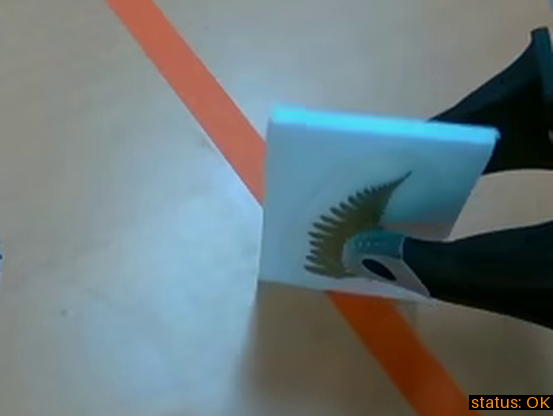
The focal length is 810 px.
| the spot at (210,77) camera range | 13.9 inches |
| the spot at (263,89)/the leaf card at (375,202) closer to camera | The leaf card at (375,202) |
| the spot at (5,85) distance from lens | 13.4 inches |
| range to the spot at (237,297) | 11.9 inches |
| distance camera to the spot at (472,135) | 8.9 inches |
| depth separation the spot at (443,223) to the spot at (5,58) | 3.5 inches |
